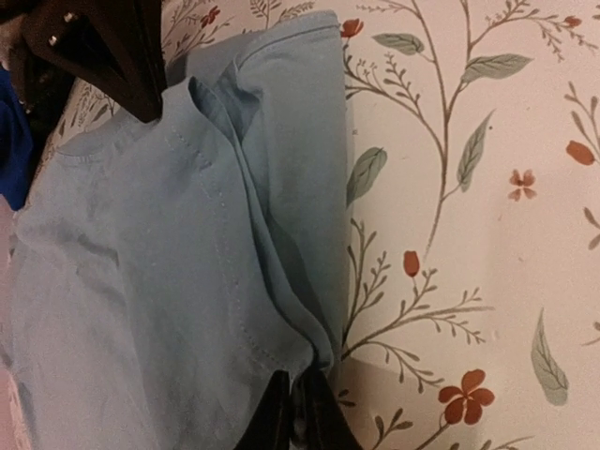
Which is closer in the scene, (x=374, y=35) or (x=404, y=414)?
(x=404, y=414)

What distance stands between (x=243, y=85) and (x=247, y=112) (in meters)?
0.01

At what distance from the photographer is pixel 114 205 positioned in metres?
0.18

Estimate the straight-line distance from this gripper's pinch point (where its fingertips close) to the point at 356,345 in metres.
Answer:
0.02

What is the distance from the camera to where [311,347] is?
9.9 centimetres

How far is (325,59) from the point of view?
117 millimetres

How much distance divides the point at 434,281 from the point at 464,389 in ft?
0.12

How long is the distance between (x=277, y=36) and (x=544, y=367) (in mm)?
155

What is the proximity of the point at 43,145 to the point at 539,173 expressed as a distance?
1.608ft

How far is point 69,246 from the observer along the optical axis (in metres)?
0.20

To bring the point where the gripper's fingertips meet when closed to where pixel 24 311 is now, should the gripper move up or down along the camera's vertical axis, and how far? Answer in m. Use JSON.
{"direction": "down", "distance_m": 0.051}

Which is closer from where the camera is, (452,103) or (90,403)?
(452,103)

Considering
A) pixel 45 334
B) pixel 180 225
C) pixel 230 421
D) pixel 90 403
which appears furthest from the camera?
pixel 45 334

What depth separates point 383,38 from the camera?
4.64 inches

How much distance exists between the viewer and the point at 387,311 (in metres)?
0.10

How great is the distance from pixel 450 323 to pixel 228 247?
0.09m

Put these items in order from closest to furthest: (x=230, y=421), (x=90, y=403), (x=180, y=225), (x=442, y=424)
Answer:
1. (x=442, y=424)
2. (x=230, y=421)
3. (x=180, y=225)
4. (x=90, y=403)

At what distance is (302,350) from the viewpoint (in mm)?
101

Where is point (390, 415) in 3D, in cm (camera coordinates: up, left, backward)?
(-6.4, -3.1, -8.9)

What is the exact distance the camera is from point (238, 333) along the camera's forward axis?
117mm

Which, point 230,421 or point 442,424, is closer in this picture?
point 442,424

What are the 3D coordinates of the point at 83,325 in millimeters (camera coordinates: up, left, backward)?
(-74, 151, -183)

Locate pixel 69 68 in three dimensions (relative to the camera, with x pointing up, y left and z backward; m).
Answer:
(0.072, 0.108, -0.114)

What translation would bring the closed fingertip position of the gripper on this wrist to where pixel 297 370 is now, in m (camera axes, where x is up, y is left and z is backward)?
(0.002, 0.000, -0.005)

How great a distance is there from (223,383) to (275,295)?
0.05 metres

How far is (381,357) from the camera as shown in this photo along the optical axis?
0.10 metres

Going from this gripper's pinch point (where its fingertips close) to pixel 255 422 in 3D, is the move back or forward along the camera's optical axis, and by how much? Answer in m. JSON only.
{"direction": "back", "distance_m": 0.029}
